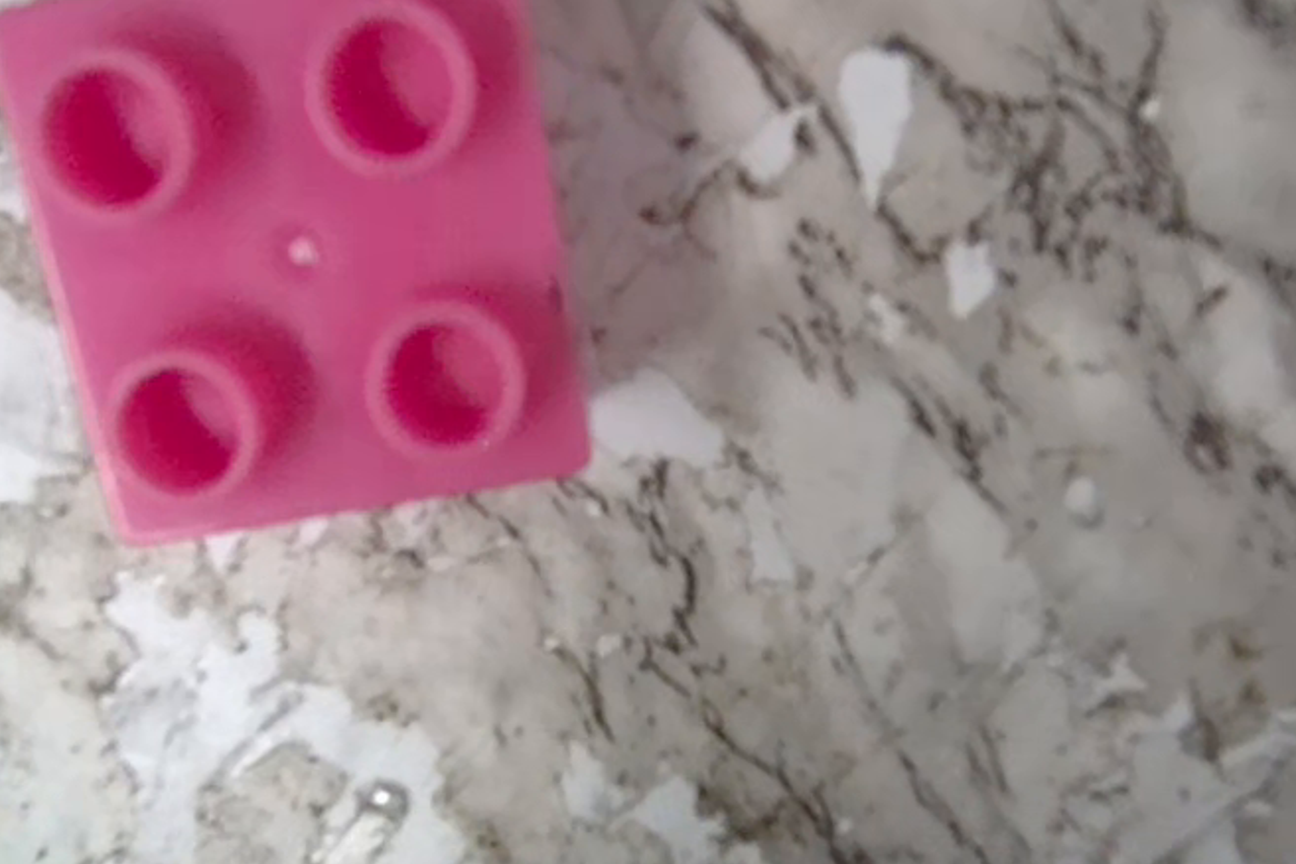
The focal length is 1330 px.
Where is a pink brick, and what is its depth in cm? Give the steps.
Location: (281, 150)
Opposite edges: (51, 284), (550, 195)
Apparent size = √((550 − 51)² + (284 − 195)²) = 507 px
Real size ≈ 3.0 cm
Depth = focal length × real size ÷ apparent size = 1330 × 3.0 ÷ 507 = 7.9 cm
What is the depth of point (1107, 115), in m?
0.10
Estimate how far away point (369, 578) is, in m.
0.11
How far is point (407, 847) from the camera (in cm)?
11.4
